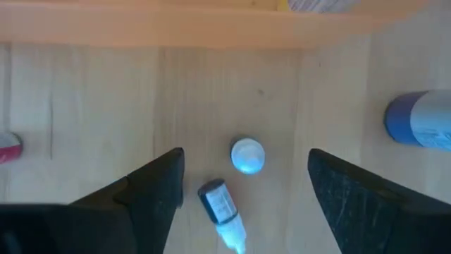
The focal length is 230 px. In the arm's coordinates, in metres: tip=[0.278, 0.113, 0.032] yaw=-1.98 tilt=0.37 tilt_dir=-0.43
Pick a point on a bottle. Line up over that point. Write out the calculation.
Bottle: at (213, 193)
Spot straight below the gripper: (242, 158)
Offset right in the image ≈ -0.017 m
Offset up in the image ≈ -0.021 m
Image right, in the arm's axes = (cos(yaw), sin(yaw)) = (cos(-1.98), sin(-1.98)) = (-0.398, -0.917)
Image up, in the arm's axes = (-sin(yaw), cos(yaw)) = (0.917, -0.398)
Move = offset right * image right + offset up * image up = -0.017 * (-0.398, -0.917) + (-0.021) * (0.917, -0.398) = (-0.012, 0.024) m
New position = tip + move = (0.278, 0.113) + (-0.012, 0.024) = (0.266, 0.137) m
Length of the move = sqrt((-0.012)^2 + 0.024^2) = 0.027 m
Lined up before moving (within 0.02 m)? 0.027 >= 0.02, so no
